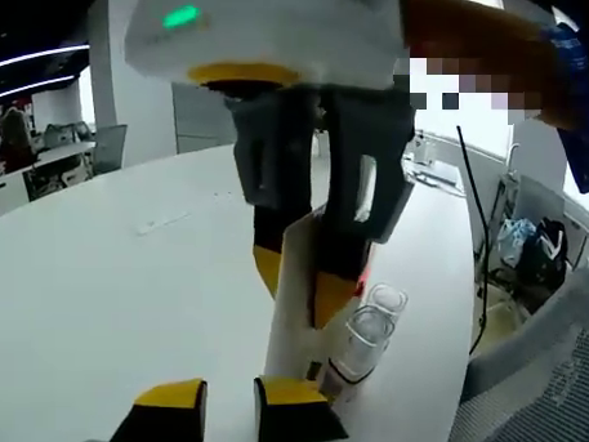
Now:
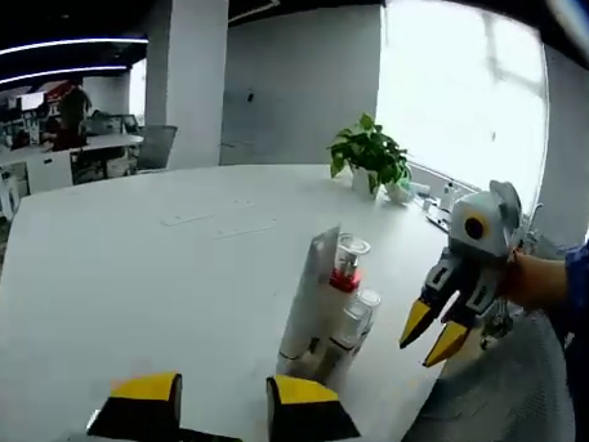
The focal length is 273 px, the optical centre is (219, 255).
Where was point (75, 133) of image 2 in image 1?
[29, 151]
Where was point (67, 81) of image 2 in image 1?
[15, 102]
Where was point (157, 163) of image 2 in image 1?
[112, 164]
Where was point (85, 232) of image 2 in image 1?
[26, 258]
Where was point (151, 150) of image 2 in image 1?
[104, 152]
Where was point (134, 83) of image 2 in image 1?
[84, 90]
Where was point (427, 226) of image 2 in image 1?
hidden
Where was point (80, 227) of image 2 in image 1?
[21, 253]
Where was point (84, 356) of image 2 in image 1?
[24, 420]
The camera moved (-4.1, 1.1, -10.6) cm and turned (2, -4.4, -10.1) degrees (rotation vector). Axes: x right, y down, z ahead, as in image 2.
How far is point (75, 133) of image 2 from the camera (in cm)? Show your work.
Same point in image 1: (29, 151)
Lens distortion: too large to triangulate
Estimated depth ≈ 205.1 cm
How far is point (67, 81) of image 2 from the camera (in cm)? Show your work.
Same point in image 1: (15, 102)
Lens distortion: too large to triangulate
Estimated depth ≈ 369.2 cm
